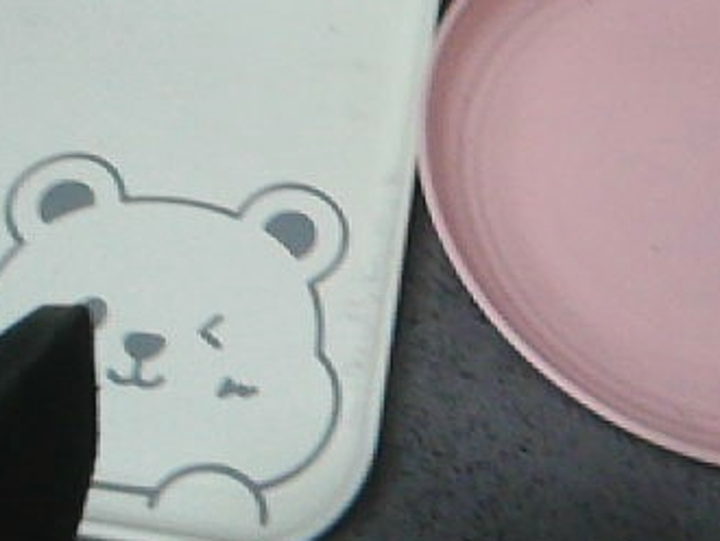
fingertip distance (the pink plate at 708,121) = 26cm.
